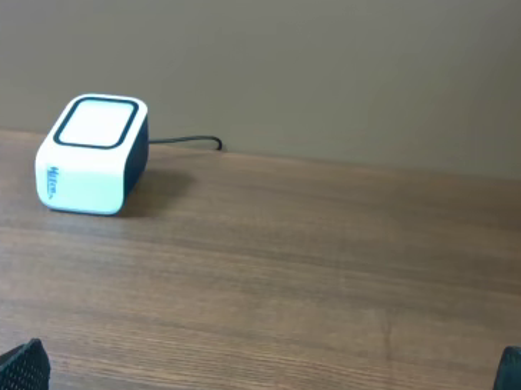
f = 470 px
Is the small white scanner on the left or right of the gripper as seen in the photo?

left

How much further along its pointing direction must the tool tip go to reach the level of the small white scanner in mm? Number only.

359

